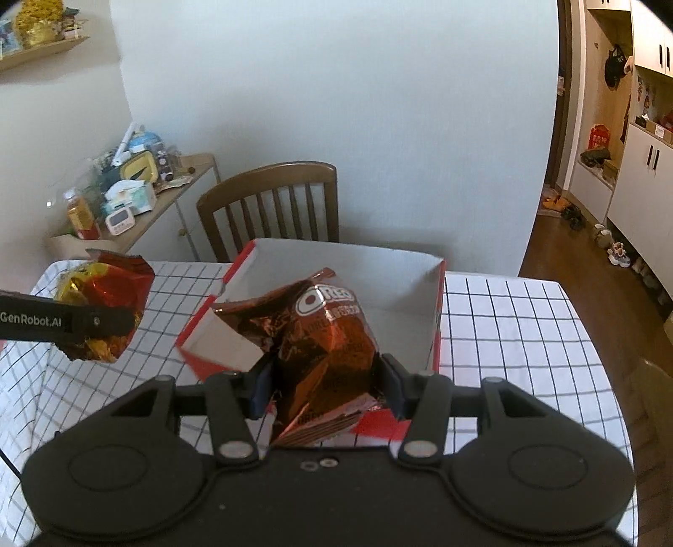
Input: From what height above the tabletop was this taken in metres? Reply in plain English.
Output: It's 0.35 meters up.
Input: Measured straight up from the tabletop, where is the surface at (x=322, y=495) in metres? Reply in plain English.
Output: It's 0.30 meters up.
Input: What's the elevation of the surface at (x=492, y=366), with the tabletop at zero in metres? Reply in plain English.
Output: Its height is 0.00 meters.
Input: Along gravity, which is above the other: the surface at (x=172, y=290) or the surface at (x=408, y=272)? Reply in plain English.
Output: The surface at (x=408, y=272) is higher.
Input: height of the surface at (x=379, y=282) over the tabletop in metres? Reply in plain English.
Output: It's 0.05 meters up.
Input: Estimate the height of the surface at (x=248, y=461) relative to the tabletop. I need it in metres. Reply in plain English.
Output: Its height is 0.29 meters.
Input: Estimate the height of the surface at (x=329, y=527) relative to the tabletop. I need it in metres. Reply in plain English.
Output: Its height is 0.30 meters.
